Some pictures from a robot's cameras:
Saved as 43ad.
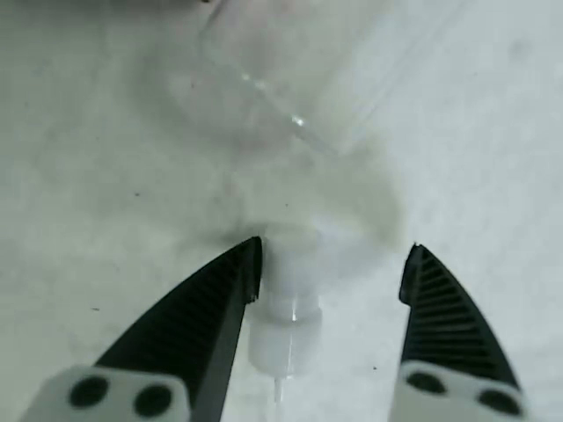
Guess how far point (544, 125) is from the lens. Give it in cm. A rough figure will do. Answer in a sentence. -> From the lens, point (544, 125) is about 13 centimeters away.
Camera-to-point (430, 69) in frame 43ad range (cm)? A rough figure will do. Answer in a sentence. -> Judging by eye, point (430, 69) in frame 43ad is 12 centimeters from the camera.
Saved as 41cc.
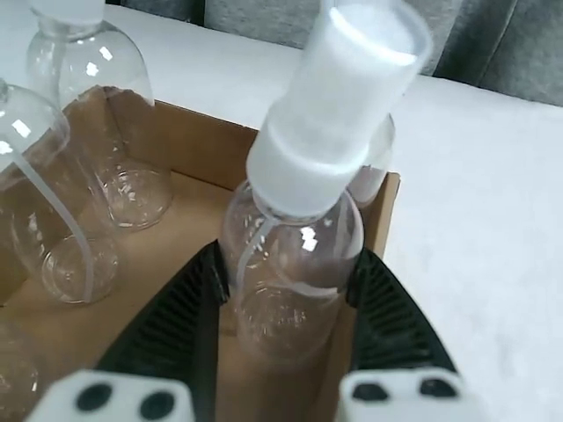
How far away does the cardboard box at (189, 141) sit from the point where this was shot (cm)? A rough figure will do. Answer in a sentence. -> In camera coordinates, the cardboard box at (189, 141) has a depth of 20 centimeters.
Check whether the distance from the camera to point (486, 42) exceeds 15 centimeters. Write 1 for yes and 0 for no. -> 1
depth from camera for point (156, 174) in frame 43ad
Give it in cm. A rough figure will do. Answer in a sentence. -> The camera depth at point (156, 174) in frame 43ad is 13 centimeters.
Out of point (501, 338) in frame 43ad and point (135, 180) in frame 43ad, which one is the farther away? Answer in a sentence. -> Between point (501, 338) in frame 43ad and point (135, 180) in frame 43ad, the more distant from the lens is point (501, 338) in frame 43ad.
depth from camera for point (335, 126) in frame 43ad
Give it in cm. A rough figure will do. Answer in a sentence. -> Looking through the camera, point (335, 126) in frame 43ad is about 13 centimeters away.
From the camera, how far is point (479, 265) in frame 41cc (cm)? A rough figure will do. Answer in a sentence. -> Point (479, 265) in frame 41cc sits 21 centimeters from the camera.
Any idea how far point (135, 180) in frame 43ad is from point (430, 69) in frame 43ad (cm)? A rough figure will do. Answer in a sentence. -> From point (135, 180) in frame 43ad to point (430, 69) in frame 43ad it is 10 centimeters.
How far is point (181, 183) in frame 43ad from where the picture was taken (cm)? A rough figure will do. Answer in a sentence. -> Point (181, 183) in frame 43ad lies at roughly 13 centimeters from the camera.
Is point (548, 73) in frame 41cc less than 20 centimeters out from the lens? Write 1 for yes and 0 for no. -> 0
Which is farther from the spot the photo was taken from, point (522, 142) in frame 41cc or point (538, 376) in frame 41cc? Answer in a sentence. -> Comparing point (522, 142) in frame 41cc with point (538, 376) in frame 41cc, the object at greater depth is point (522, 142) in frame 41cc.
